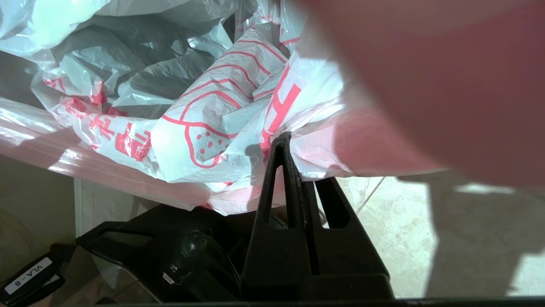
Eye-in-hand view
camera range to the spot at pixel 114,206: 695 millimeters
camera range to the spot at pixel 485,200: 309 millimeters
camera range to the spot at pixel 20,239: 717 millimeters
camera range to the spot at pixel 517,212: 298 millimeters
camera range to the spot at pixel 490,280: 335 millimeters
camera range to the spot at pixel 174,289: 308 millimeters
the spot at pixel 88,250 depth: 344 millimeters
